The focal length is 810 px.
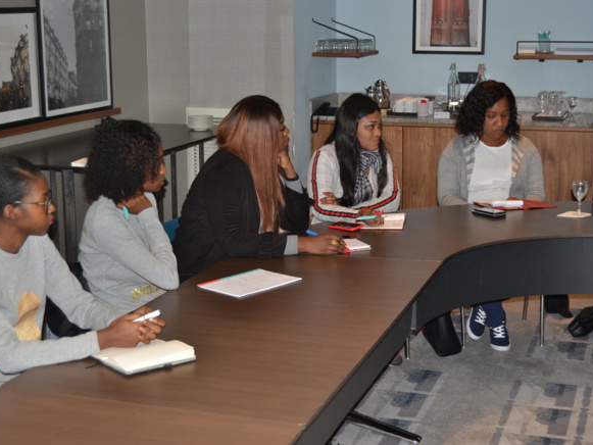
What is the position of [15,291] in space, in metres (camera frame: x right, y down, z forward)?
(-0.78, 0.19, 2.25)

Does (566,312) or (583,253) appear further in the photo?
(566,312)

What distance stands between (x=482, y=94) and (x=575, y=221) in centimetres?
85

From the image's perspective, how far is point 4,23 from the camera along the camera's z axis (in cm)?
414

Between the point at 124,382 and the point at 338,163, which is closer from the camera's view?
the point at 124,382

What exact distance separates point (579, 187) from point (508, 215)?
0.32 meters

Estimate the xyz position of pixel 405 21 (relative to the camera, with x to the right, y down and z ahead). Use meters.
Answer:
(0.82, -1.51, 6.10)

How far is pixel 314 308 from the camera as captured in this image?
2408 mm

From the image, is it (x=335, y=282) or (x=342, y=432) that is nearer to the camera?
(x=335, y=282)

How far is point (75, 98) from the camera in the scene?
4.84 meters

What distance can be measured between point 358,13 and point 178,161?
179cm

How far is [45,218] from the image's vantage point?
2.23 m

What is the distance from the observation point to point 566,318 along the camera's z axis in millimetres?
4402

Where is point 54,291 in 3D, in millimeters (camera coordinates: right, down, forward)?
(-720, 205, 2430)

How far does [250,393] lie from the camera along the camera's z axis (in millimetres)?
1826

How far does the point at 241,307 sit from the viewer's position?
2.42 meters

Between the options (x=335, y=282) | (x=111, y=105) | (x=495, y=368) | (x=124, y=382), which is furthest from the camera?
(x=111, y=105)

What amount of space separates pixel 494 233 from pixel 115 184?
1539 millimetres

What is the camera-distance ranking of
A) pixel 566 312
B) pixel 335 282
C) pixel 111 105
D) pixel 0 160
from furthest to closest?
pixel 111 105
pixel 566 312
pixel 335 282
pixel 0 160

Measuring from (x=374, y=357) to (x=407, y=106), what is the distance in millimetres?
3860

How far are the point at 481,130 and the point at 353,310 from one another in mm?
2017

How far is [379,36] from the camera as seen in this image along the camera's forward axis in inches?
244

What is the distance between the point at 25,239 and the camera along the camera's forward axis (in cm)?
228
